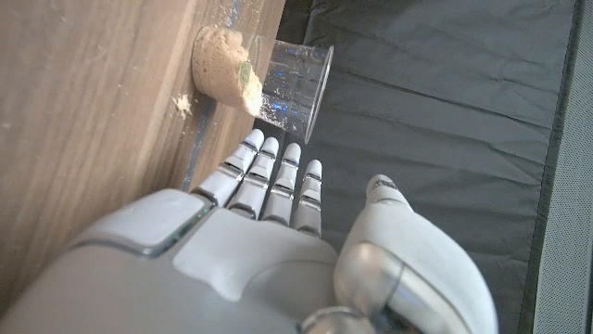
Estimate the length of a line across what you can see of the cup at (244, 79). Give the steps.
Physical span ~ 12.5 cm
Edge pixels: (191, 69), (321, 95)
Apparent span = sqrt((321 - 191)**2 + (95 - 69)**2) = 133 px
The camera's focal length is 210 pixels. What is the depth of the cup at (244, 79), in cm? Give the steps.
Distance from the camera = focal length * physical span / apparent span = 210 * 12.5 / 133 = 19.7 cm
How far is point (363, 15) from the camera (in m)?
0.577
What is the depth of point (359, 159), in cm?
54.5
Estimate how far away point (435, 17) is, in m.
0.596
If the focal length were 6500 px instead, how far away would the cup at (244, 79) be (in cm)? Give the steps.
Distance from the camera = focal length * physical span / apparent span = 6500 * 12.5 / 133 = 610.9 cm
